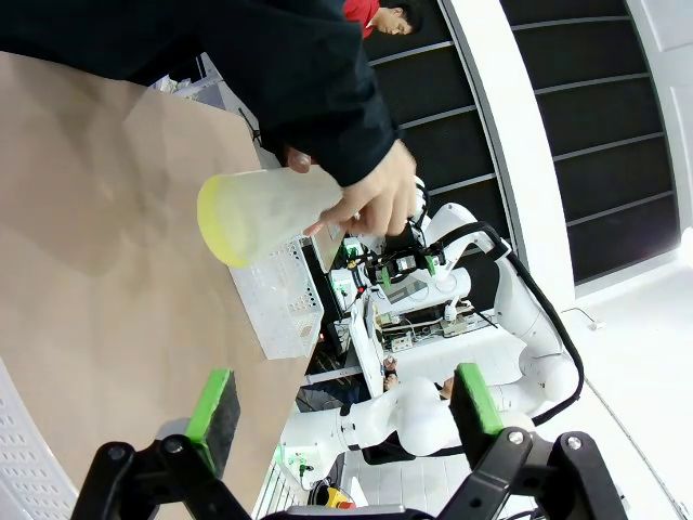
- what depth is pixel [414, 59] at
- 3.75 m
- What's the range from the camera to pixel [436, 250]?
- 0.64 m
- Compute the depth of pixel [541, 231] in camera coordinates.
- 3.95 m
